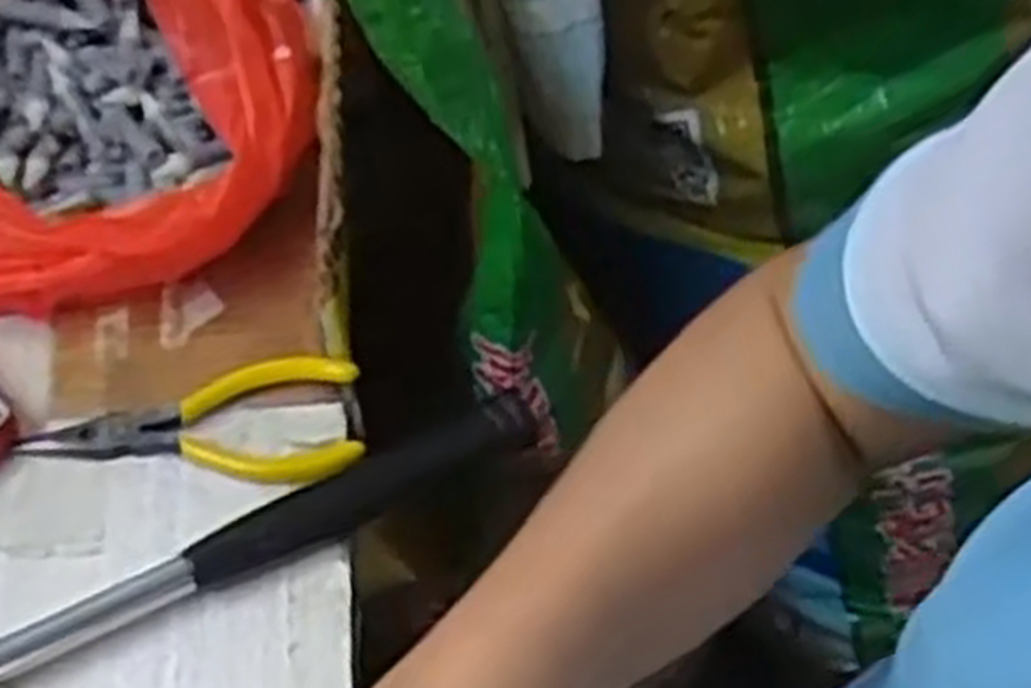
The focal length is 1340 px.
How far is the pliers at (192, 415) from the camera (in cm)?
48.1
